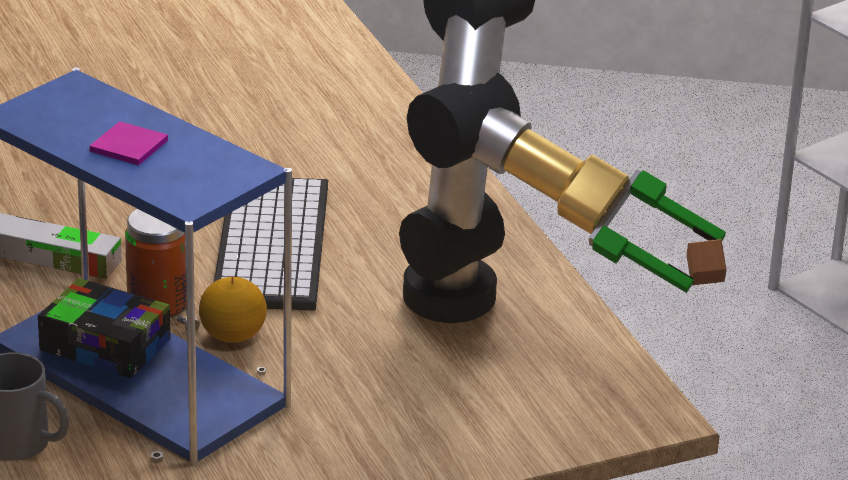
Give an estimate of the distance between the box at (104, 327) and the block at (706, 262).
a: 72 cm
b: 45 cm
a: 72 cm

Estimate the camera's range to the block at (706, 262).
a: 637 cm
b: 426 cm
c: 952 cm
d: 285 cm
d: 285 cm

the depth at the box at (104, 327)?
a: 550 cm
b: 994 cm
c: 168 cm
d: 304 cm
d: 304 cm

What is the depth value of the jar at (155, 260)?
a: 313 cm
b: 149 cm
a: 313 cm

How far from the jar at (155, 260) is the spot at (492, 235)?
a: 80 cm
b: 41 cm
c: 11 cm
d: 21 cm
b: 41 cm

I need to know which of the spot at (255, 211) and the spot at (189, 424) is farther from the camera.
a: the spot at (255, 211)
b: the spot at (189, 424)
a: the spot at (255, 211)

What's the depth of the mug at (26, 408) in this frame?
a: 668 cm
b: 440 cm
c: 289 cm
c: 289 cm

Which has the lower depth value, the spot at (455, 299) or the spot at (507, 33)?
a: the spot at (507, 33)
b: the spot at (455, 299)
b: the spot at (455, 299)

